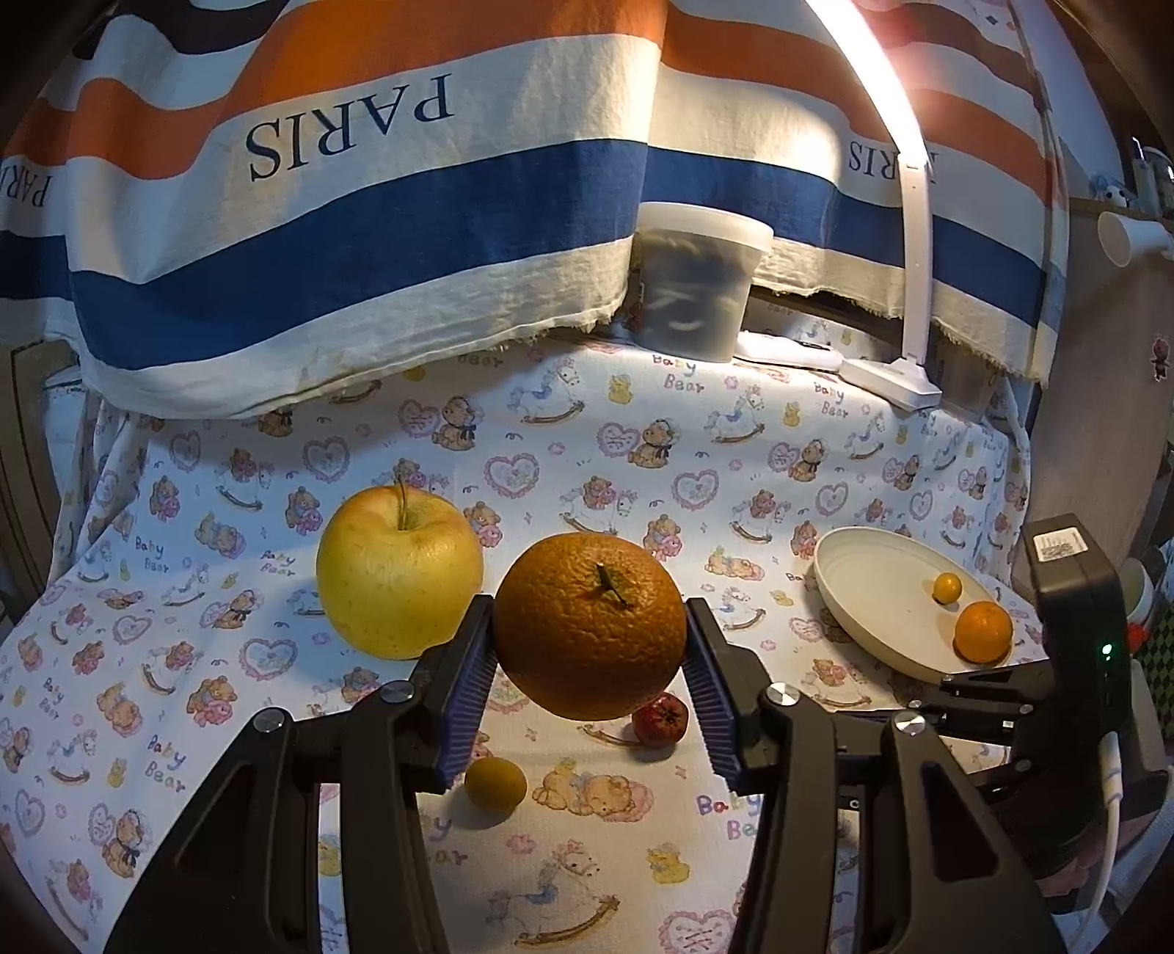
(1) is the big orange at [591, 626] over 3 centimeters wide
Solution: yes
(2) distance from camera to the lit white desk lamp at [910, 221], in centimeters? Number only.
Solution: 25.6
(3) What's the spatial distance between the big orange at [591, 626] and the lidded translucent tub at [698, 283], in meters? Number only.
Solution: 0.258
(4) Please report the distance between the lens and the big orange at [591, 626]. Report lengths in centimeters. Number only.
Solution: 9.0
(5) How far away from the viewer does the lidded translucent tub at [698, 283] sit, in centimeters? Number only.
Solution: 27.3
